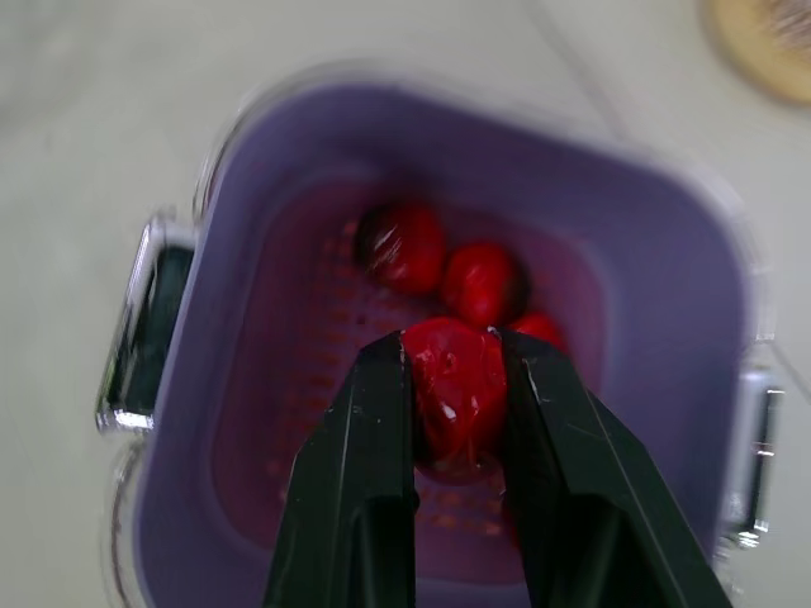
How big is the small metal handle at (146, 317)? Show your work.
Real span ≈ 4.6 cm
Edges: (120, 429), (170, 220)
Apparent span = √((170 − 120)² + (429 − 220)²) = 215 px
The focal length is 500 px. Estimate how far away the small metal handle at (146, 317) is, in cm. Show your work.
Depth = focal length × real span / apparent span = 500 × 4.6 / 215 = 10.7 cm
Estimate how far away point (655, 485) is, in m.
0.06
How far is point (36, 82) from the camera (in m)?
0.17
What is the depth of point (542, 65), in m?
0.21
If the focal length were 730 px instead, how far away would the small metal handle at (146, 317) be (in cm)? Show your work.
Depth = focal length × real span / apparent span = 730 × 4.6 / 215 = 15.6 cm
